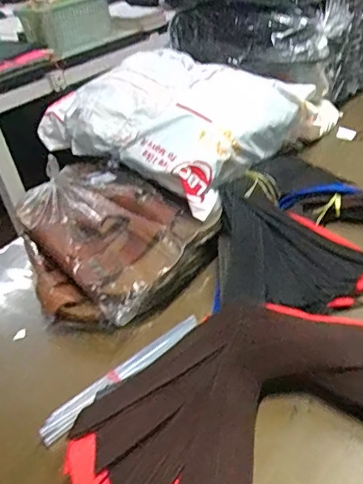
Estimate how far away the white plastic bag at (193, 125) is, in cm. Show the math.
Opposite edges: (39, 135), (314, 87)
True size ≈ 42.6 cm
Size in pixels = √((314 − 39)² + (135 − 87)²) = 279 px
Focal length ≈ 490 px
Depth = focal length × true size ÷ size in pixels = 490 × 42.6 ÷ 279 = 74.8 cm
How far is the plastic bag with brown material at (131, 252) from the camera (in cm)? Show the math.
Opposite edges: (15, 215), (221, 215)
True size ≈ 26.9 cm
Size in pixels = 221 − 15 = 206 px
Depth = focal length × true size ÷ size in pixels = 490 × 26.9 ÷ 206 = 64.0 cm
